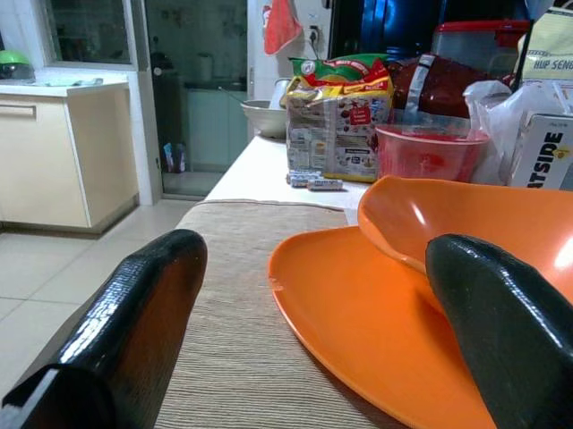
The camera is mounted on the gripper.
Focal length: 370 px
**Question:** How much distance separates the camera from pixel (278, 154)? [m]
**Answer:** 0.656 m

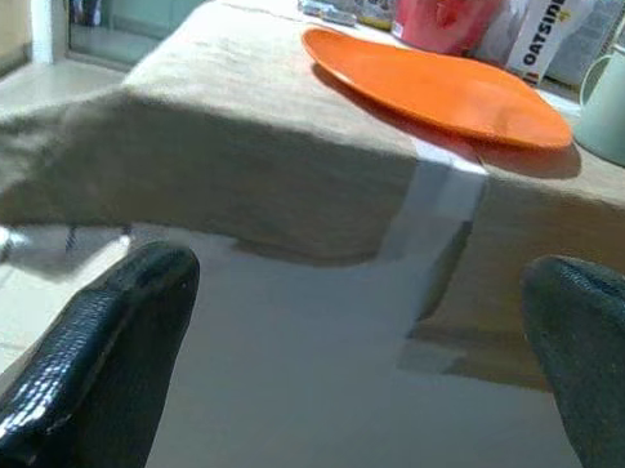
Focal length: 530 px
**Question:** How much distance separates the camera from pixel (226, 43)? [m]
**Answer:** 0.434 m

